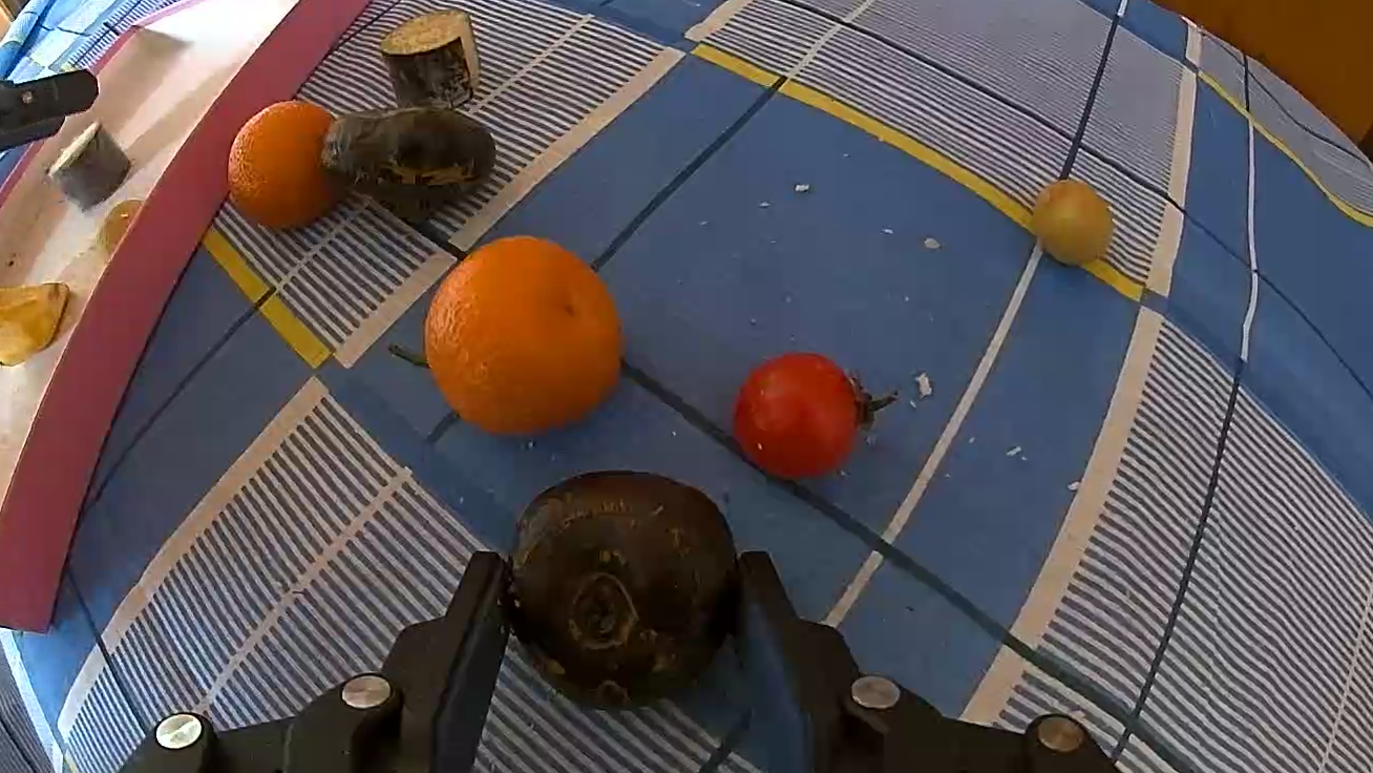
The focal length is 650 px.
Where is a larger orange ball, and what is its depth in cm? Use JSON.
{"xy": [524, 324], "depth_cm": 12.1}
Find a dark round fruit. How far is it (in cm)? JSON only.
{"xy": [622, 570], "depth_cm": 10.4}
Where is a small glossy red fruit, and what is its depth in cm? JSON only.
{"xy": [798, 418], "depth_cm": 12.0}
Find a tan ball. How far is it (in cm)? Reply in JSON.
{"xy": [1072, 214], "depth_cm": 13.6}
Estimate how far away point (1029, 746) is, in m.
0.062
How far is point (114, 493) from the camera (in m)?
0.152
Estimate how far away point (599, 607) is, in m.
0.104
